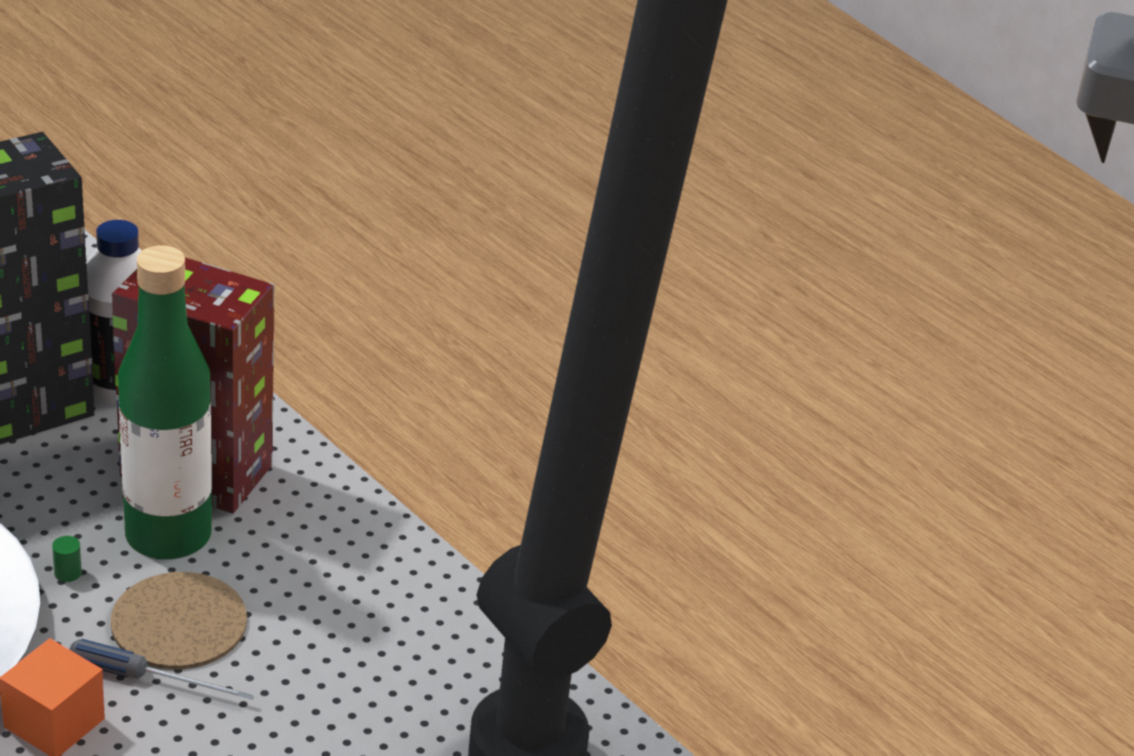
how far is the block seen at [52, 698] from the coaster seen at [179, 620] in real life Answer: 14 cm
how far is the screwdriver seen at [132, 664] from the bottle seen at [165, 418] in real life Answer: 16 cm
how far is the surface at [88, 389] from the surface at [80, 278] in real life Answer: 10 cm
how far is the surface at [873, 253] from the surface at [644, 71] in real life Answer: 245 cm
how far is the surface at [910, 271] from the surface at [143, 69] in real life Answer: 136 cm
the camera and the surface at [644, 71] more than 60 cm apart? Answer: yes
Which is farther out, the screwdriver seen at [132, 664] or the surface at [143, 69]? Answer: the surface at [143, 69]
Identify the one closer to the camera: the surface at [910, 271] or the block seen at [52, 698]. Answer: the block seen at [52, 698]
